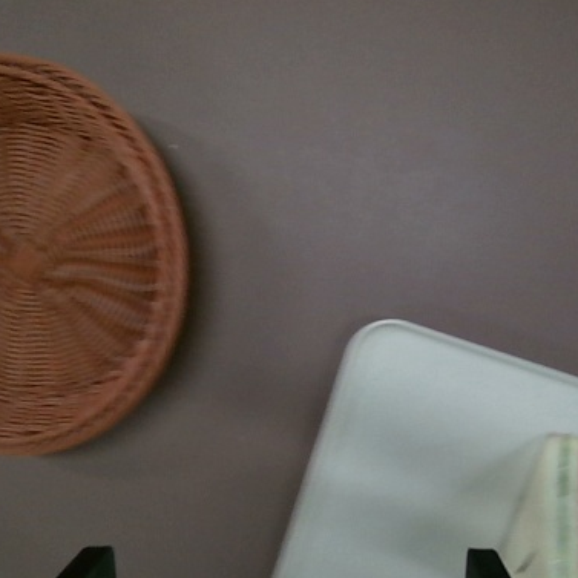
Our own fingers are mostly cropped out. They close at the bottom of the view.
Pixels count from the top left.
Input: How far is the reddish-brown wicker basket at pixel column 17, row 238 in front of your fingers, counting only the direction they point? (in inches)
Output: 13.2in
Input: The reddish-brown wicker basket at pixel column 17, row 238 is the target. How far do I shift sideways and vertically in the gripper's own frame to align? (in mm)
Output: 245mm left; 101mm up
